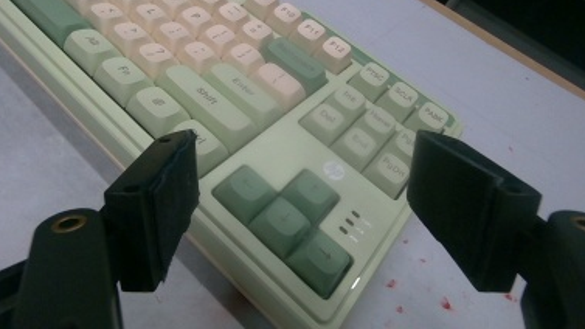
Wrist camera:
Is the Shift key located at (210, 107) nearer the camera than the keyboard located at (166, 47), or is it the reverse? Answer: Shift key
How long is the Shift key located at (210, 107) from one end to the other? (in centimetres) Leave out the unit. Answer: 5.0
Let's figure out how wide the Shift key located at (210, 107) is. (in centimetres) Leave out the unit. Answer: 1.6
